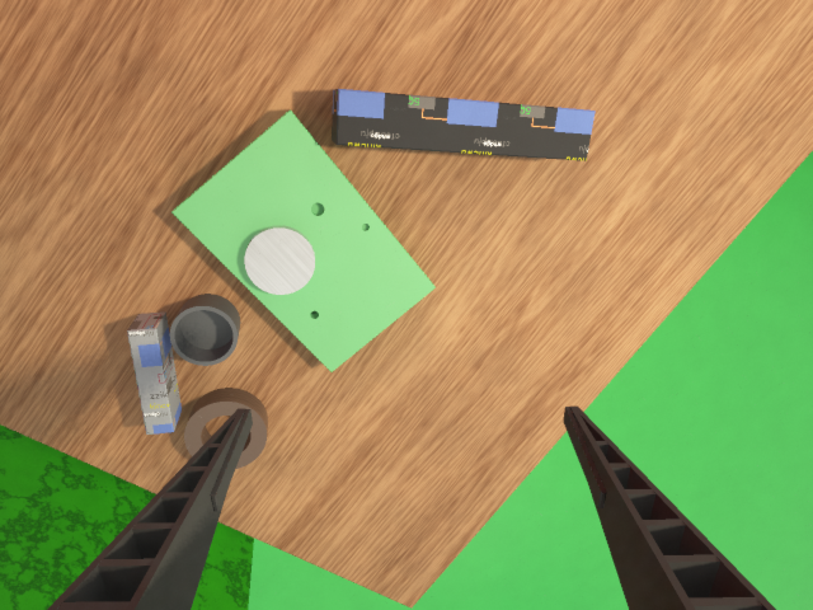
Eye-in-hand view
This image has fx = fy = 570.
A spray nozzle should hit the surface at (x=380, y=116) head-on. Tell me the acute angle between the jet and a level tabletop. roughly 90 deg
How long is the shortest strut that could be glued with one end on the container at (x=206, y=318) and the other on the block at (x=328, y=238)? roughly 2 cm
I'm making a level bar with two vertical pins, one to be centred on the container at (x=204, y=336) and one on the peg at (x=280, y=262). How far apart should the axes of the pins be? roughly 7 cm
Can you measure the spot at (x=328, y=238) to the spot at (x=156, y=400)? roughly 15 cm
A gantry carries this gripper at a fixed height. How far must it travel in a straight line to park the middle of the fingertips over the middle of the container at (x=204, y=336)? roughly 10 cm
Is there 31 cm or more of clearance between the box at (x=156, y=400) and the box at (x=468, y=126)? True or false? false
